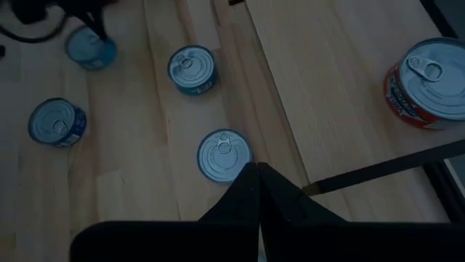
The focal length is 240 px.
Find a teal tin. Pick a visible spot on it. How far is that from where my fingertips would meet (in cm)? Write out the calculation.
Where the fingertips would meet: pixel (256, 172), depth ≈ 10.9 cm
Teal tin: pixel (92, 52), depth ≈ 44.9 cm
Ahead = object depth - fingertip depth = 44.9 - 10.9 = 34.0 cm
Right of the fingertips ≈ -28.1 cm
Down from the fingertips ≈ -17.3 cm
Distance = √(ahead² + right² + down²) = √(34.0² + (-28.1)² + (-17.3)²) = 47.4 cm
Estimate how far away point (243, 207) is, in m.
0.07
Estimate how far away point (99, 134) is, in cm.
42.7
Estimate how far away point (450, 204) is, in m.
0.34
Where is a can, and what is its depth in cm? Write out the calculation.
Pixel: (425, 78)
Edges: (424, 41), (424, 127)
Size in the image = 127 - 41 = 86 px
Real size ≈ 8.7 cm
Distance from the camera = focal length · real size / size in the image = 240 · 8.7 / 86 = 24.3 cm
